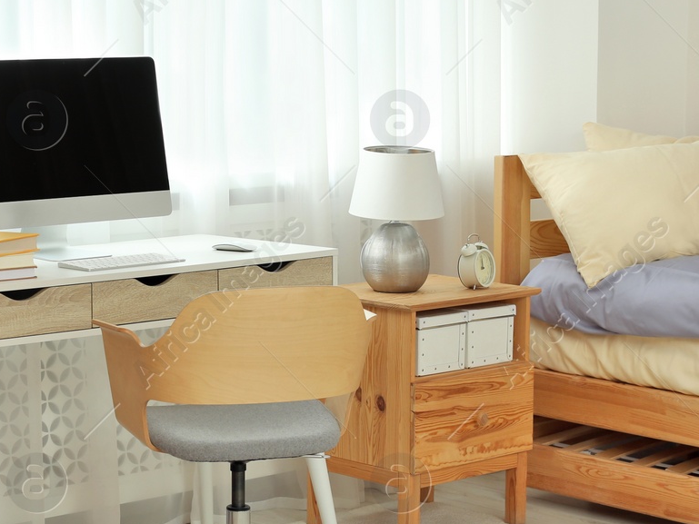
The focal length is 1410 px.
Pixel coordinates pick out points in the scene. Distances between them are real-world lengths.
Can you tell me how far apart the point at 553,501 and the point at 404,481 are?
2.06ft

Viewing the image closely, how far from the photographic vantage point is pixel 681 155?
3.86 metres

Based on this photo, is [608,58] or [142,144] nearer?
[142,144]

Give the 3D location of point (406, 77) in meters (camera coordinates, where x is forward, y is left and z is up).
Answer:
(4.07, -0.16, 0.52)

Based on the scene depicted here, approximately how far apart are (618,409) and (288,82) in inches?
46.9

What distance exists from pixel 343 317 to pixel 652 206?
1389mm

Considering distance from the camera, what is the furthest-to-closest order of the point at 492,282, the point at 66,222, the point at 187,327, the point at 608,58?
1. the point at 608,58
2. the point at 492,282
3. the point at 66,222
4. the point at 187,327

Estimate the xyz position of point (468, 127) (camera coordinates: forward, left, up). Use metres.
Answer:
(4.20, -0.35, 0.39)

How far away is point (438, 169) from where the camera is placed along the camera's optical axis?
4053 millimetres

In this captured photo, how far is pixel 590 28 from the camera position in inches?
170

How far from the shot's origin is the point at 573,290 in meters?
3.68

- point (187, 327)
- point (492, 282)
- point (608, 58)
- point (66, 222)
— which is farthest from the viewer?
point (608, 58)

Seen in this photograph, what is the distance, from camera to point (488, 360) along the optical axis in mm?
3567

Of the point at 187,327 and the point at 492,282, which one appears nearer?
the point at 187,327

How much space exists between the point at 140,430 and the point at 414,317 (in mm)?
961

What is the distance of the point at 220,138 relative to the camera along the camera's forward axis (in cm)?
359

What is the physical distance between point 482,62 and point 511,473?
4.12 feet

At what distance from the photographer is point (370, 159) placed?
3.50 m

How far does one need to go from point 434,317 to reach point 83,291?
939mm

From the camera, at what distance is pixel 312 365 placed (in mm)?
2584

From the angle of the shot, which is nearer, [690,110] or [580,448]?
[580,448]

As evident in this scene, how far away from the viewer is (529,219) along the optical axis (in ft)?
13.1

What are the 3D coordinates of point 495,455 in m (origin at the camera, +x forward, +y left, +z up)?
(3.58, -0.36, -0.49)
